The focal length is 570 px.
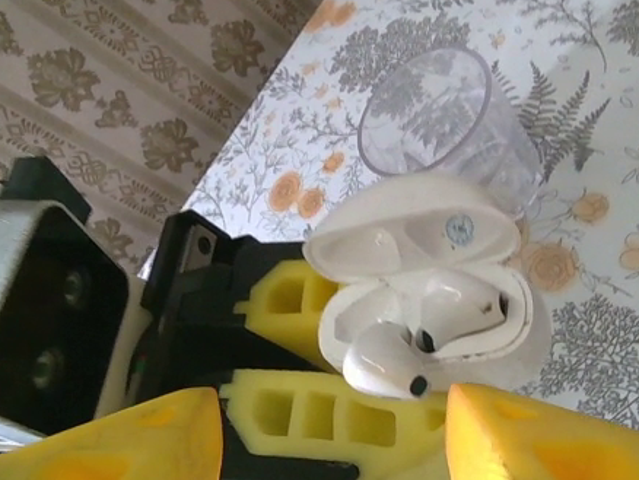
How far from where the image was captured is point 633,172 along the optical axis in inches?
11.96

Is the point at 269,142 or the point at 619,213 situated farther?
the point at 269,142

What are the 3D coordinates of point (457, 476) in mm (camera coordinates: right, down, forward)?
(21, 36, 90)

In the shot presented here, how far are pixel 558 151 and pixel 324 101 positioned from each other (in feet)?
0.804

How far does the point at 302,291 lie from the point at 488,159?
0.563ft

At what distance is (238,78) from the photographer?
26.86 inches

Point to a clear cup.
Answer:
[439,115]

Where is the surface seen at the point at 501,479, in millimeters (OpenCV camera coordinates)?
(21, 28, 69)

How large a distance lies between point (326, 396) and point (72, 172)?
0.574 m

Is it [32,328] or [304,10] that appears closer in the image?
[32,328]

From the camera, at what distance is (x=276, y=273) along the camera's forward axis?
15.5cm

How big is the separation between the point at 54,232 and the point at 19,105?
54.2 cm

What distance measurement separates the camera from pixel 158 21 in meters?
0.608

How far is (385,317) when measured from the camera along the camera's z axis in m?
0.125

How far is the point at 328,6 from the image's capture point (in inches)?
23.39

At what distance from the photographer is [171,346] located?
155mm

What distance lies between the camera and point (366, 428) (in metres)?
0.130

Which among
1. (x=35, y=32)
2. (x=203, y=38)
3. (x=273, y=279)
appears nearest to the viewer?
(x=273, y=279)
